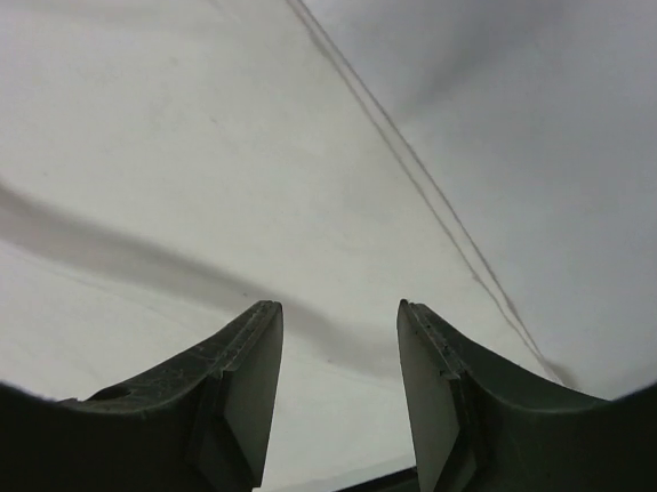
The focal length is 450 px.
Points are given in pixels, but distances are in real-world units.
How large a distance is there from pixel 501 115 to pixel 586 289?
0.118 m

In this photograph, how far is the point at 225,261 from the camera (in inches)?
10.39

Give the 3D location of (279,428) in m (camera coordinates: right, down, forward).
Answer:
(-0.038, 0.142, 0.349)

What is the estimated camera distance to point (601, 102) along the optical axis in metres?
0.194

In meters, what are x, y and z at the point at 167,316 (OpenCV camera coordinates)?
(-0.104, 0.046, 0.293)

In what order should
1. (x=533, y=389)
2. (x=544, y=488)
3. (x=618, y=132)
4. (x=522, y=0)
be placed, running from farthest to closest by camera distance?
(x=618, y=132), (x=522, y=0), (x=533, y=389), (x=544, y=488)

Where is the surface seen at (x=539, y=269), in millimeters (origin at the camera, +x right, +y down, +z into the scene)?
(117, 13, 246)

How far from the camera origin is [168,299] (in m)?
0.284

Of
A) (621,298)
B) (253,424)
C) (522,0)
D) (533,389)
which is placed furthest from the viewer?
(621,298)

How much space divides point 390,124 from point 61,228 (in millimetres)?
197

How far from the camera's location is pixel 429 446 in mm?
100

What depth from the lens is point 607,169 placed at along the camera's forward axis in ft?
0.689

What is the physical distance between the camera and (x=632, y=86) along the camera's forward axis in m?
0.189

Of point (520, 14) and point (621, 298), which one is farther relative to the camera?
point (621, 298)

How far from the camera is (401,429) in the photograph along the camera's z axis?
0.336m

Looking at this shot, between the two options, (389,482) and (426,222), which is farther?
(389,482)

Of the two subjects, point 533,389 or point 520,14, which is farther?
point 520,14

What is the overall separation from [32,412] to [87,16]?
0.211 metres

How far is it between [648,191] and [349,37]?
16.2cm

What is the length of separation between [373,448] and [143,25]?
0.321 metres

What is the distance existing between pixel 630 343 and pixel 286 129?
24.2cm

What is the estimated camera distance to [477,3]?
0.178 meters

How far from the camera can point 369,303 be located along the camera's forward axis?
270mm
